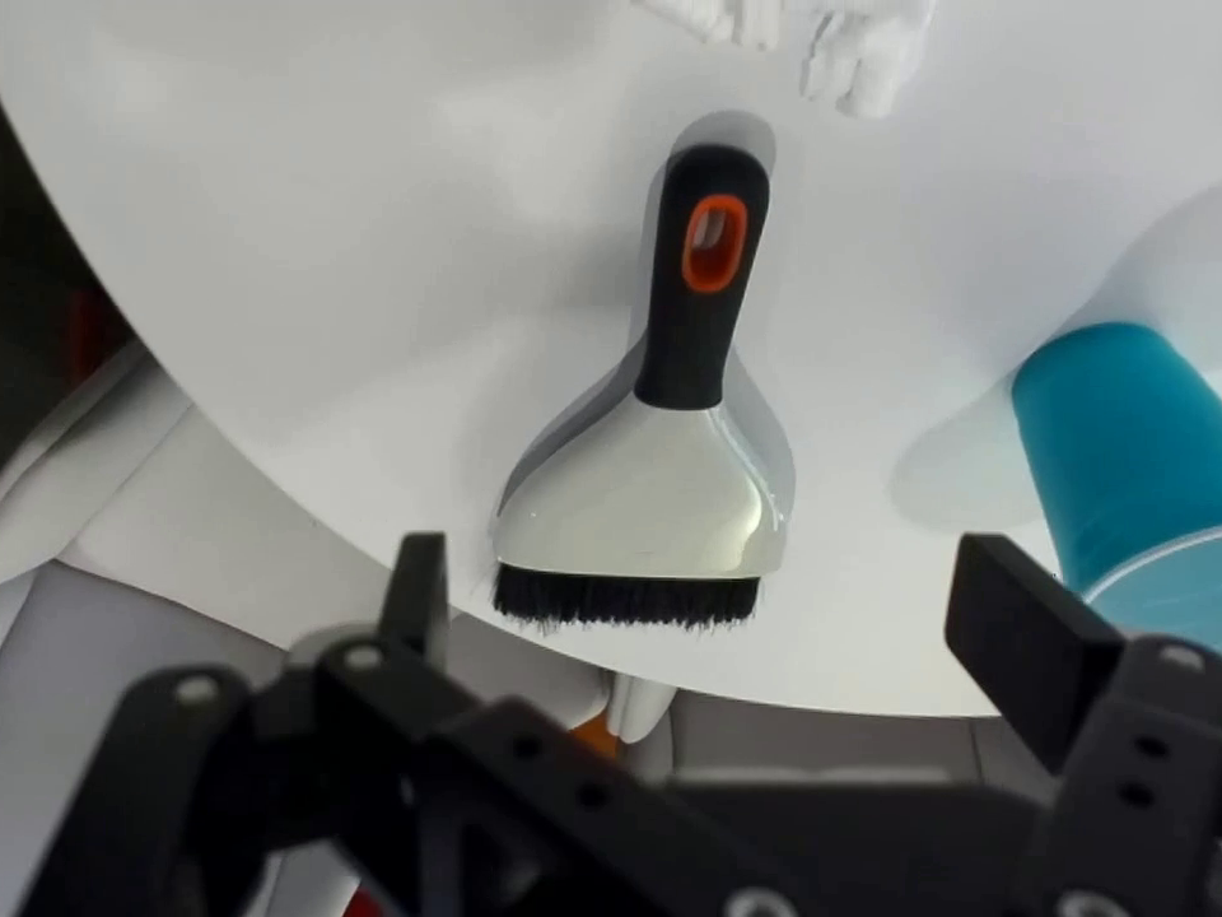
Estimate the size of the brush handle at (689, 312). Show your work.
Physical size ≈ 10.3 cm
Edge pixels: (668, 409), (726, 147)
Size in the image = √((726 − 668)² + (409 − 147)²) = 268 px
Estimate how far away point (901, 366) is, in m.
0.41
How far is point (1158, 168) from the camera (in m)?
0.33
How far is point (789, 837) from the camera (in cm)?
8.8
